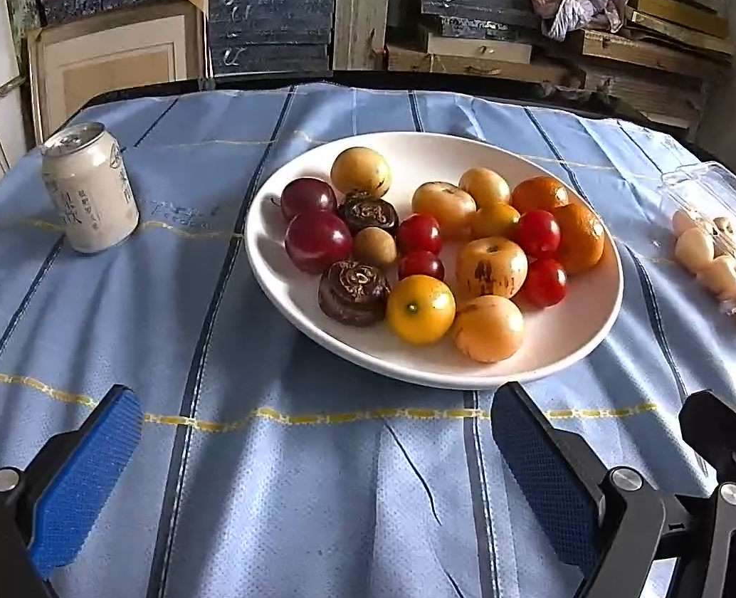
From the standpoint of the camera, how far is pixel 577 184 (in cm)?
40.6

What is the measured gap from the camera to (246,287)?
0.28 m

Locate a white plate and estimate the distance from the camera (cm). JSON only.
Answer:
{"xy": [592, 320], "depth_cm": 24.2}

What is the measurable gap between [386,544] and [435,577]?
2.8 cm

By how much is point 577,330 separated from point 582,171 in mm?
265

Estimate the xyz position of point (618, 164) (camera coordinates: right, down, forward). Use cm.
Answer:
(30.7, -15.3, 44.7)

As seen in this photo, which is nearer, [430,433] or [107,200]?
[430,433]

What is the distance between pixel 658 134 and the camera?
546mm

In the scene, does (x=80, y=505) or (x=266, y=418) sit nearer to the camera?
(x=80, y=505)

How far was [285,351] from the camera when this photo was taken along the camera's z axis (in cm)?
24.2

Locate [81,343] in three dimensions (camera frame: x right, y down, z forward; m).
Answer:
(-0.181, 0.032, 0.235)

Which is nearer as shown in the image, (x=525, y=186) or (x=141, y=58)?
(x=525, y=186)

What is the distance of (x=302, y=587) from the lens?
0.519ft

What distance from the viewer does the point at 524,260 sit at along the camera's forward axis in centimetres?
25.0

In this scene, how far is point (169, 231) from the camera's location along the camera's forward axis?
0.31m

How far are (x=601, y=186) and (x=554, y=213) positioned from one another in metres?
0.19

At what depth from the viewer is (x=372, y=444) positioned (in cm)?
20.8

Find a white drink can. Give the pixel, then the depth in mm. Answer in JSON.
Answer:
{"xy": [90, 186], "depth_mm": 254}

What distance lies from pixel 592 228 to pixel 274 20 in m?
1.25
